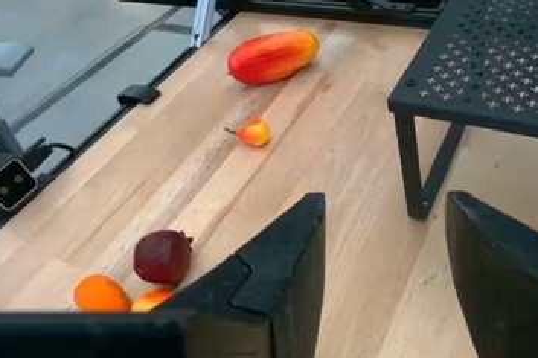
Edge to edge, the dark red fruit spans 47 millimeters.
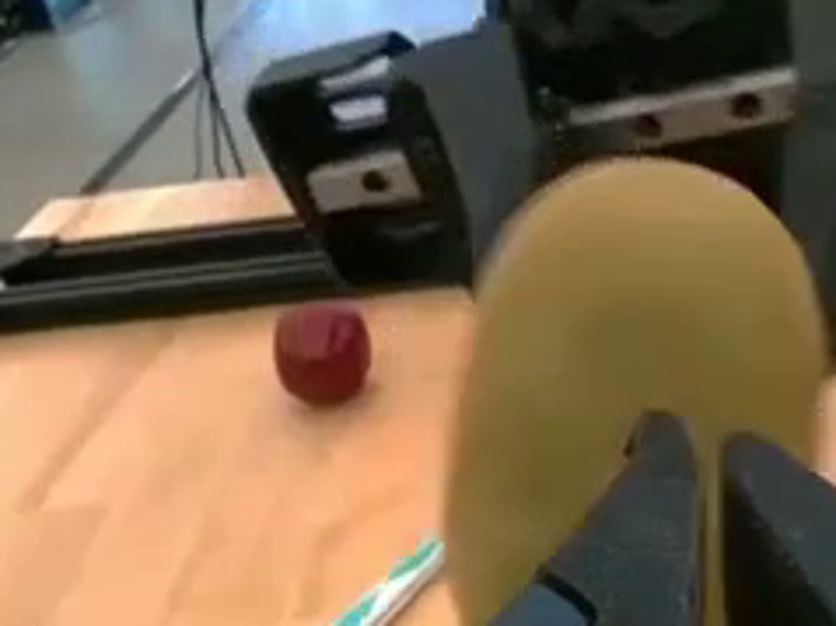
Edge to edge, the red fruit at <323, 347> spans 40 millimeters.
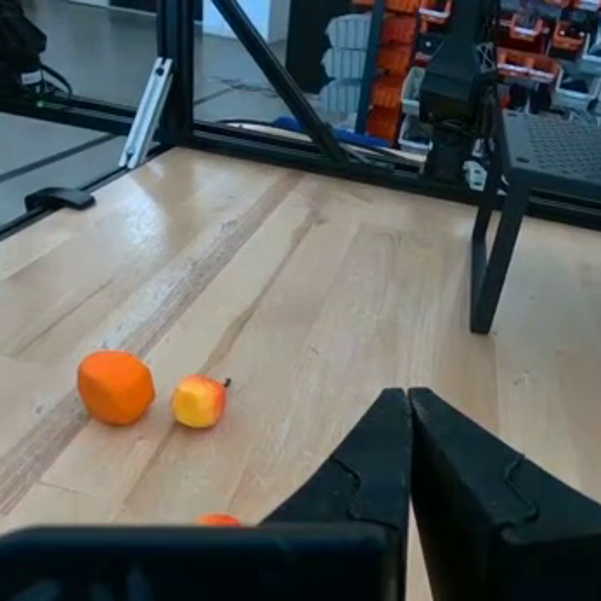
Edge to edge, the fruit at <113, 374> spans 39 millimeters.
